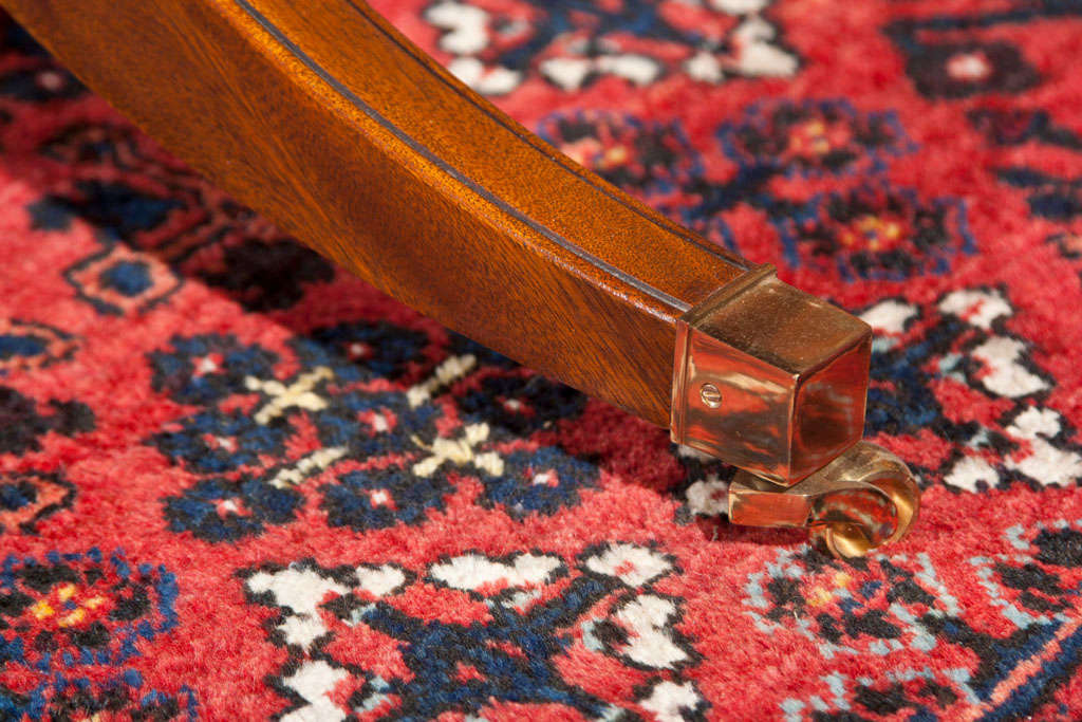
(1) How far away does the brass caster sit from the point where this was shot? Give it in mm. A rough figure will do.
Solution: 492 millimetres.
(2) From the viewpoint of this shot, is the spot at pixel (327, 554) under 700 millimetres away? Answer yes or no.
Solution: Yes.
(3) At what distance from the camera does the spot at pixel (181, 401) appear? Give it in mm. A rough figure will do.
Solution: 594 millimetres.
(4) From this vantage point, how far off is the spot at pixel (1062, 532)? Give it in mm. A rough figure will do.
Solution: 513 millimetres.
(5) What's the range from the camera to the spot at pixel (746, 431)? Give it in mm. A rough figure will do.
Solution: 450 millimetres.
